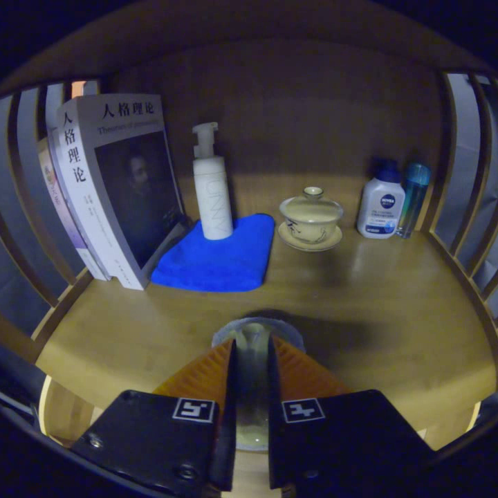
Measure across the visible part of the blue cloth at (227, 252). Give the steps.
Physical size ≈ 12.7 cm
Edges: (166, 252), (269, 252)
Size in the image = 269 - 166 = 103 px
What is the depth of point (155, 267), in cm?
26.8
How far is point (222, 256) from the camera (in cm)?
26.0
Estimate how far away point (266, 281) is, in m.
0.251
